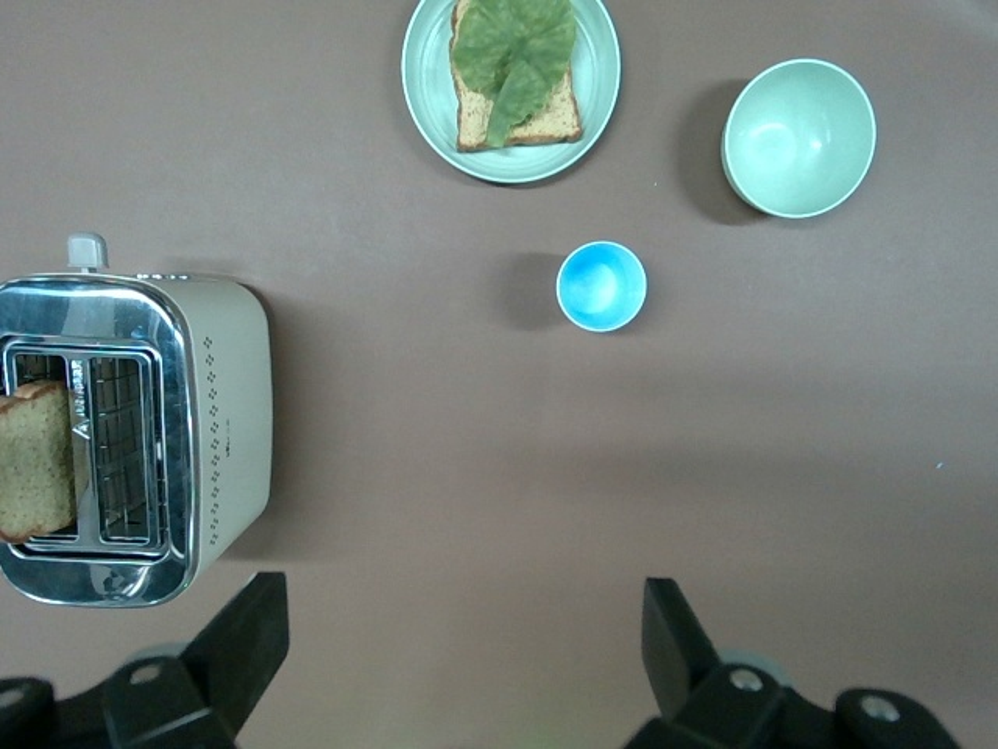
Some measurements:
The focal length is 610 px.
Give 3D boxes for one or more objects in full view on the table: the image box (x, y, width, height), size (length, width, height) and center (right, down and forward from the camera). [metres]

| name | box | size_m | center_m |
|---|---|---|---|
| mint green bowl | [722, 59, 154, 159] | [0.131, 0.126, 0.049] | [0.271, -0.214, 0.558] |
| small blue cup | [557, 240, 90, 92] | [0.079, 0.070, 0.065] | [0.094, -0.081, 0.568] |

